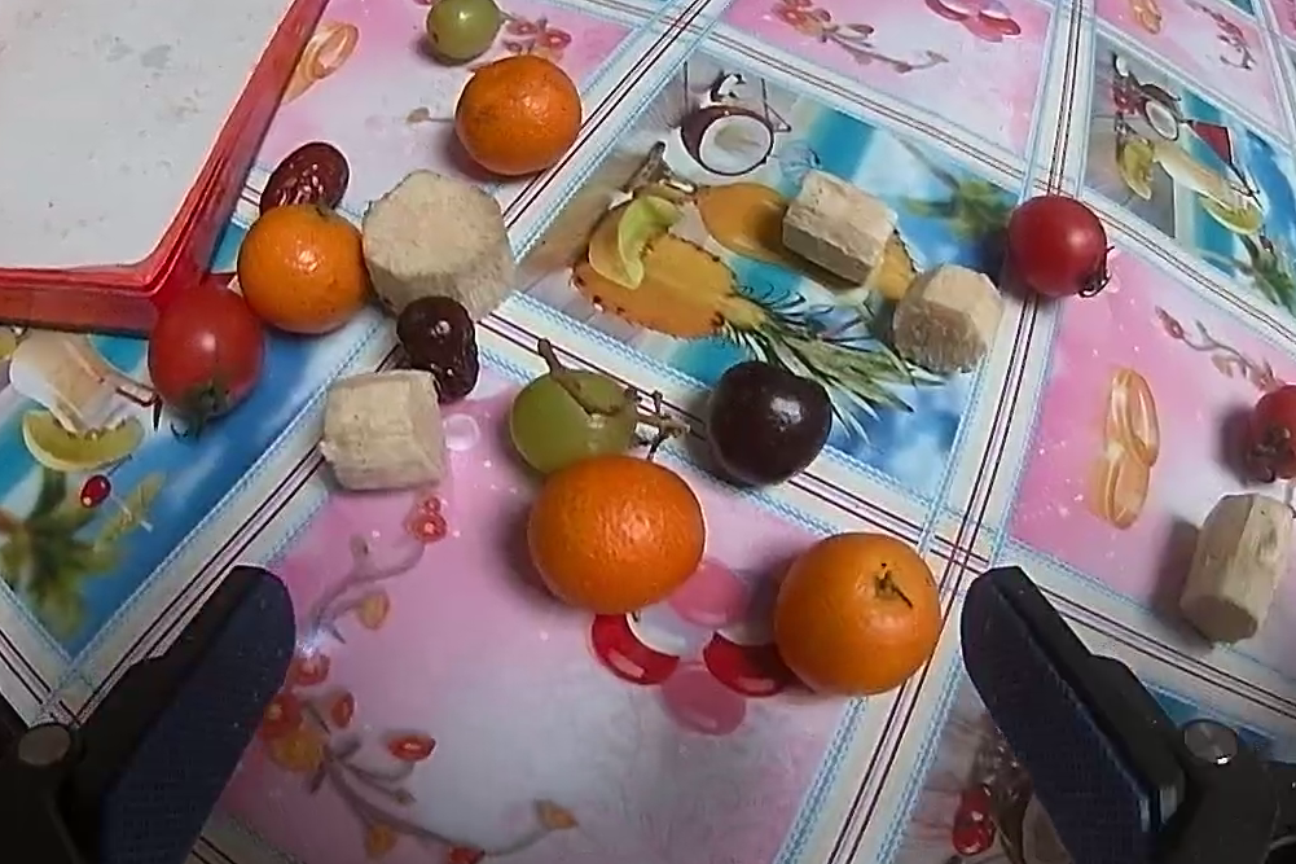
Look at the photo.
The dark plum-like fruit at (x=770, y=420) won't move. To reach it, does the green fruit at (x=461, y=22) go up or down in the image?
=> down
To sit in the horizontal centre of the image, should the red-rimmed white tray at (x=44, y=144) move right or left?
=> right
Assuming the red-rimmed white tray at (x=44, y=144) stays put, should the smaller dark fruit at (x=433, y=332) be carried down or up in the picture to reach it?
=> up
Would you say the red tomato at (x=210, y=337) is closer to the viewer than the green fruit at (x=461, y=22), or farther from the viewer?
=> closer
Which side of the dark plum-like fruit at (x=770, y=420) is the smaller dark fruit at (x=433, y=332) on in the image, left or right?
=> left
With respect to the picture, does the red-rimmed white tray at (x=44, y=144) head down or up to reach the red tomato at (x=210, y=337)?
=> down
Which horizontal direction does the green fruit at (x=461, y=22) take toward the red tomato at (x=210, y=337) in this image, right or left?
=> left
Does the dark plum-like fruit at (x=770, y=420) measure narrower than 40 mm? Reply YES or NO.
=> YES
